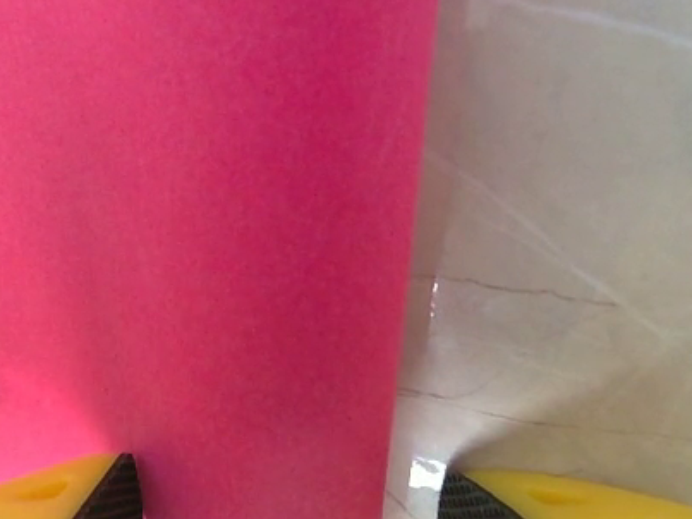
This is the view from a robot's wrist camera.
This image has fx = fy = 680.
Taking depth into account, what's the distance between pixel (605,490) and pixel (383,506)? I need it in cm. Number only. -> 3.1
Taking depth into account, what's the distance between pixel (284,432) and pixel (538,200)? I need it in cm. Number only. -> 4.3
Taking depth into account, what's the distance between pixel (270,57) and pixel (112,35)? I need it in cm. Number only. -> 1.8
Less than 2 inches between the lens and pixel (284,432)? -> No.
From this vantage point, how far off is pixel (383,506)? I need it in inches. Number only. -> 3.8
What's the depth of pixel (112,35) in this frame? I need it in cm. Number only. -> 6.7
